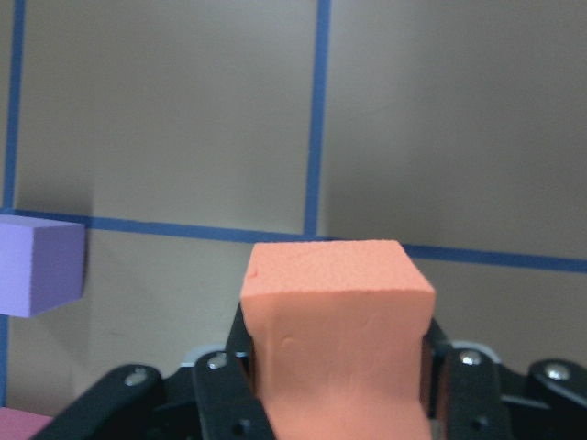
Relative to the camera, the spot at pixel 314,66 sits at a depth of 31.1 centimeters.
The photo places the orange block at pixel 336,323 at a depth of 13.1 centimeters.
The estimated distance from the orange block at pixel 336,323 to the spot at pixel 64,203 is 27.1 centimeters.
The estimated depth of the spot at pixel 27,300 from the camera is 27.9 centimeters.
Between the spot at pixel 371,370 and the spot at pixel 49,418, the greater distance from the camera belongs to the spot at pixel 49,418.
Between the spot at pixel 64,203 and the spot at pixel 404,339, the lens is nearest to the spot at pixel 404,339.
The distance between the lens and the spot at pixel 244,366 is 11.6 centimeters.
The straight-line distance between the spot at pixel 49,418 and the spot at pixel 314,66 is 33.1 centimeters.
